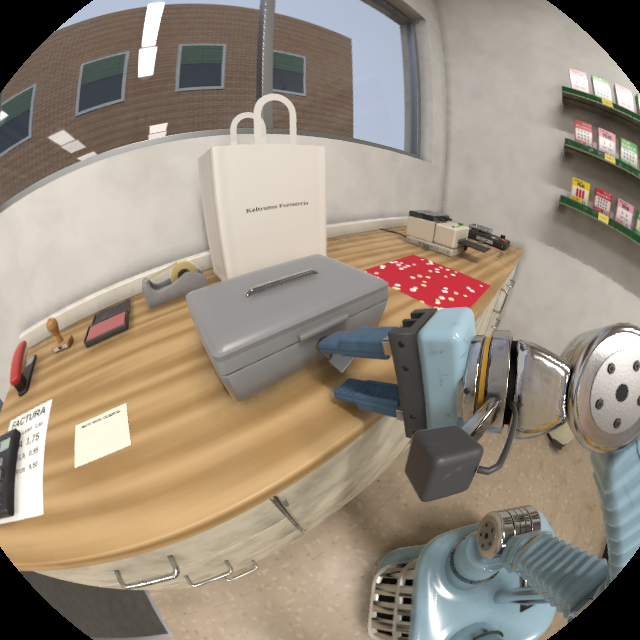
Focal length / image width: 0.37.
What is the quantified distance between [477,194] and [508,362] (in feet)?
4.970

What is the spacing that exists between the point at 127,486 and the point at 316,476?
0.827 ft

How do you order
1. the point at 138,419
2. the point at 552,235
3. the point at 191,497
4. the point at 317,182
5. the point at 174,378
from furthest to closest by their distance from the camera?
the point at 552,235, the point at 317,182, the point at 174,378, the point at 138,419, the point at 191,497

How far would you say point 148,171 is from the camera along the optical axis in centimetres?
39.4

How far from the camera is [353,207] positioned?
2.857 ft

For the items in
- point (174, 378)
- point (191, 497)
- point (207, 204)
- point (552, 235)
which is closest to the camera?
point (191, 497)

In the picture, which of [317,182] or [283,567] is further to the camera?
[283,567]

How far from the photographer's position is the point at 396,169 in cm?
91.5

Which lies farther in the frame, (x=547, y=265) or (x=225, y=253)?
(x=547, y=265)

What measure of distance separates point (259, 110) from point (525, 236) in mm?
1434

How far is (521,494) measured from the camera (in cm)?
63.8

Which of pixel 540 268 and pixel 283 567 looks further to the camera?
pixel 540 268

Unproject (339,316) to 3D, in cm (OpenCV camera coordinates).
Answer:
(2.3, -0.4, 27.3)

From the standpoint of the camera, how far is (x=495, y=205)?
101.0 centimetres

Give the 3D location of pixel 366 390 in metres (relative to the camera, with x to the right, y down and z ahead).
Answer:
(0.044, 0.067, 0.216)

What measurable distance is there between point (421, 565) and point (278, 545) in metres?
0.425

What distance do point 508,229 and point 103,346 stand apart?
5.789 feet

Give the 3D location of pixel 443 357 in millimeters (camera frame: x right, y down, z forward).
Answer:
(72, 22, 124)

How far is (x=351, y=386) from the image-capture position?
0.762ft

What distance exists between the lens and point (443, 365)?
126 mm

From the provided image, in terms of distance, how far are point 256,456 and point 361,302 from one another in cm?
21.4

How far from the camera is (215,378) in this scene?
0.900 ft

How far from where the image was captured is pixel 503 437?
94.5cm
